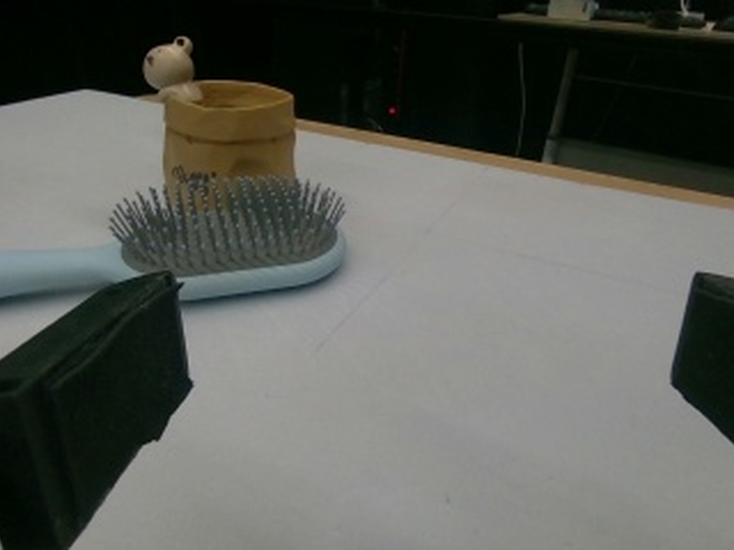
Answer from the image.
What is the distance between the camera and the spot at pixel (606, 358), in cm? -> The z-distance from the camera to the spot at pixel (606, 358) is 22.3 centimetres.
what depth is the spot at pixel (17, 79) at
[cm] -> The depth of the spot at pixel (17, 79) is 116.4 centimetres.
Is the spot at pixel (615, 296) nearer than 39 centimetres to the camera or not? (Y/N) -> Y.
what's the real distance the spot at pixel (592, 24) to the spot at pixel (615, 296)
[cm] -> Measured point to point, the spot at pixel (592, 24) and the spot at pixel (615, 296) are 103.8 centimetres apart.
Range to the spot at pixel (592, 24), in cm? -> The distance between the lens and the spot at pixel (592, 24) is 106.4 centimetres.
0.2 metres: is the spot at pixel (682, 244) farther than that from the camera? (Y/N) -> Y.
